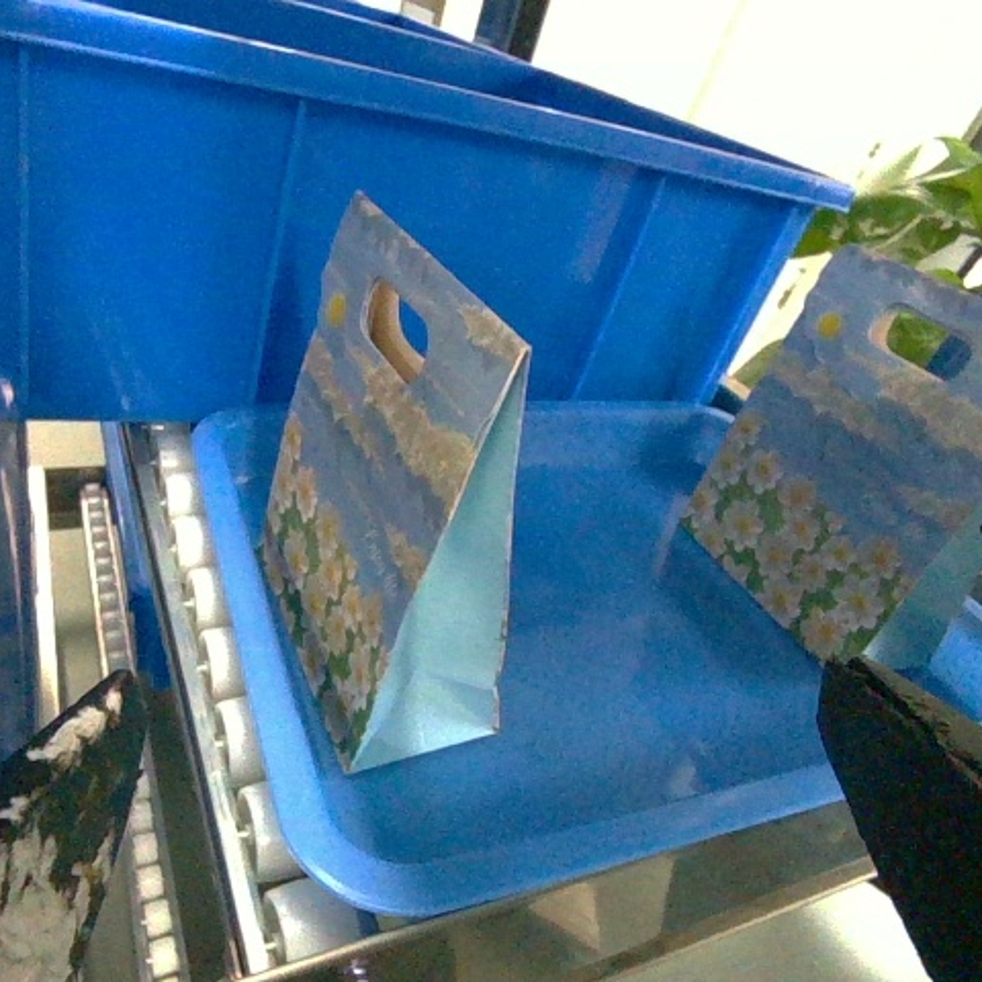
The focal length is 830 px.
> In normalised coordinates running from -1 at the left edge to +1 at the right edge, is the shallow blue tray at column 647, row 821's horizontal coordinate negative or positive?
Positive
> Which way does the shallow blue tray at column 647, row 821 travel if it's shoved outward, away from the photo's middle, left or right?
Right
